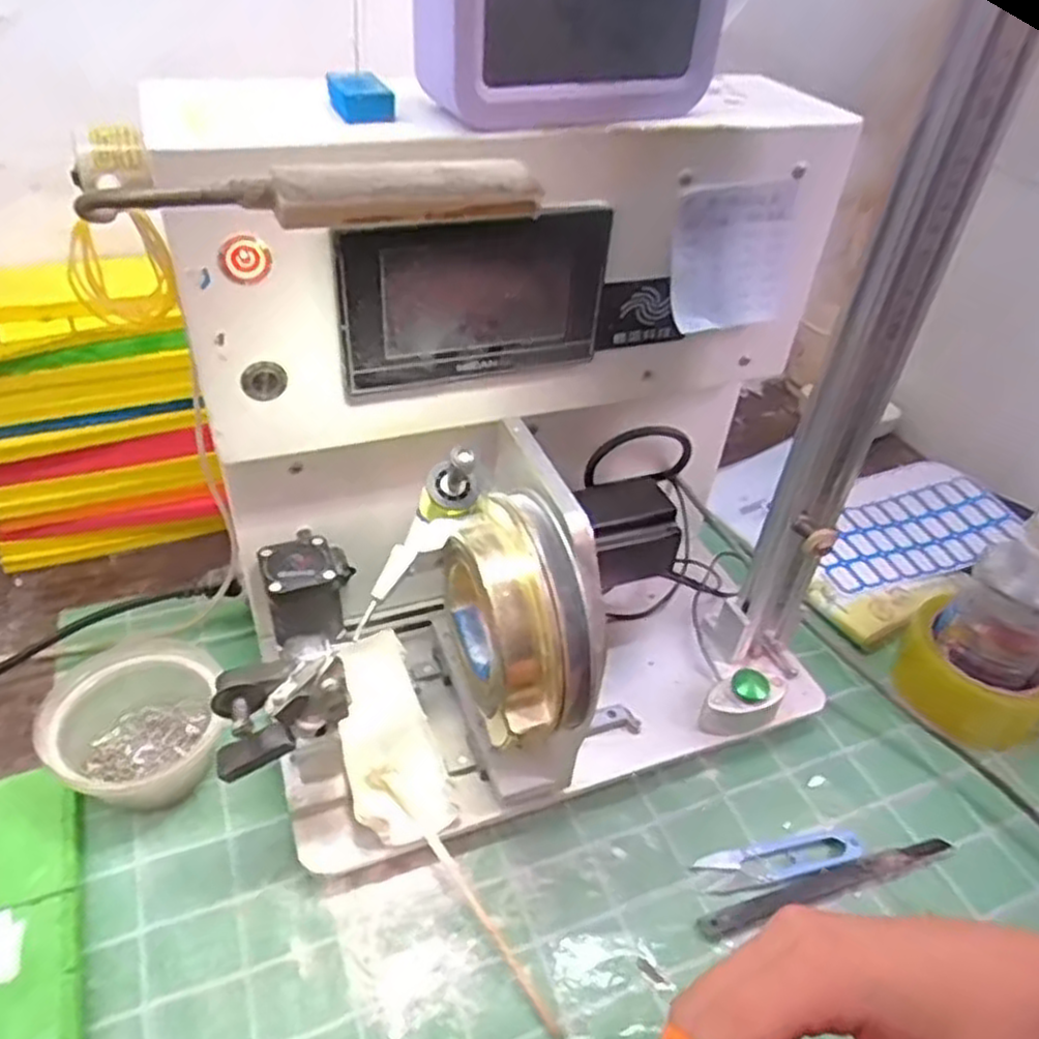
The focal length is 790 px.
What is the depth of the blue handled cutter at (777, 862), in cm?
45.3
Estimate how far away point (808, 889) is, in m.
0.439
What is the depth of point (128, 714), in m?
0.432
